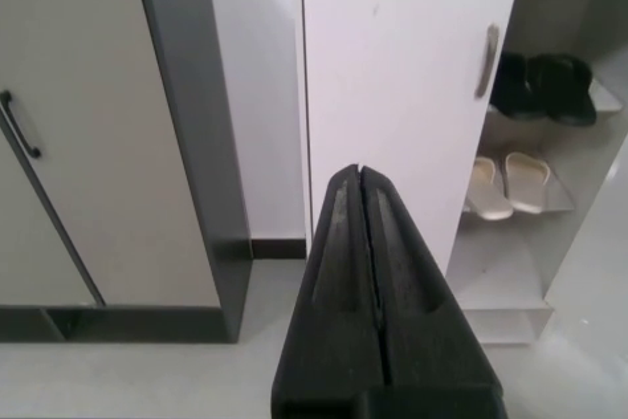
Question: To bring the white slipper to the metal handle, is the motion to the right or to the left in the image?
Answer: Left.

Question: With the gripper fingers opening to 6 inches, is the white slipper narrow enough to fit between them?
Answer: Yes.

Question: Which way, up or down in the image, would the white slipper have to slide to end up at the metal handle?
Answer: Up.

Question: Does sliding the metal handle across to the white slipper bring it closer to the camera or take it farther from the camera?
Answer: Farther.

